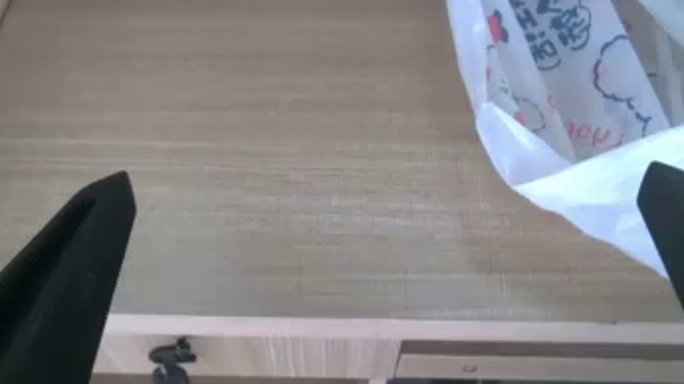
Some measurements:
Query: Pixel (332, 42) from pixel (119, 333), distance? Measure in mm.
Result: Approx. 259 mm.
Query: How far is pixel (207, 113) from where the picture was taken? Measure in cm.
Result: Approx. 45.5 cm.
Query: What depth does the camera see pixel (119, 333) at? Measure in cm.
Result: Approx. 38.2 cm.
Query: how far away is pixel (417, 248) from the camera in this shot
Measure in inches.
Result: Approx. 15.6 in.
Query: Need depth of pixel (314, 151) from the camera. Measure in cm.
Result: Approx. 43.9 cm.
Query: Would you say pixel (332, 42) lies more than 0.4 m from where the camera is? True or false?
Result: True.
